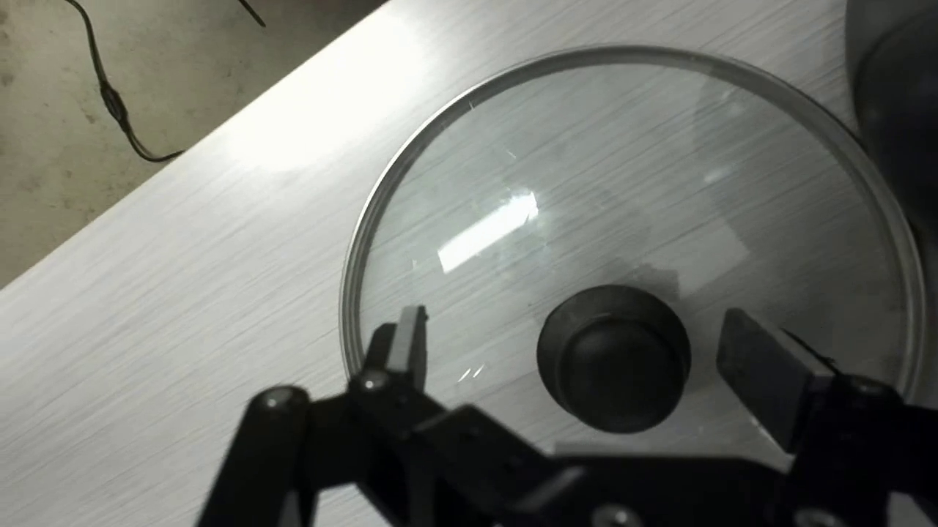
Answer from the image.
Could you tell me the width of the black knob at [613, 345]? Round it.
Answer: 6cm
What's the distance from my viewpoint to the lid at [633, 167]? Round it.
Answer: 23cm
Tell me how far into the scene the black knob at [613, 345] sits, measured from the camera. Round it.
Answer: 19cm
